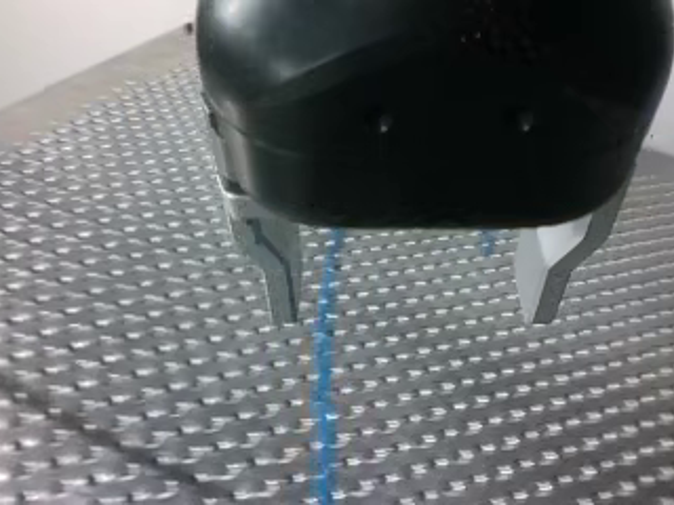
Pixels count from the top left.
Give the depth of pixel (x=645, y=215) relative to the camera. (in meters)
Approximately 0.53 meters.
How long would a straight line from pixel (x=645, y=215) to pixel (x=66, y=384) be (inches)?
Approximately 18 inches.
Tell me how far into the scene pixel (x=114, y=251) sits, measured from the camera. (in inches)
Approximately 16 inches.
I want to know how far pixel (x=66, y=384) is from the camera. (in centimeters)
Approximately 33 centimeters.
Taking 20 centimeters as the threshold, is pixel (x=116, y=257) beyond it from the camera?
Yes.
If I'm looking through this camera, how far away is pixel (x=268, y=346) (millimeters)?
Approximately 371 millimeters.
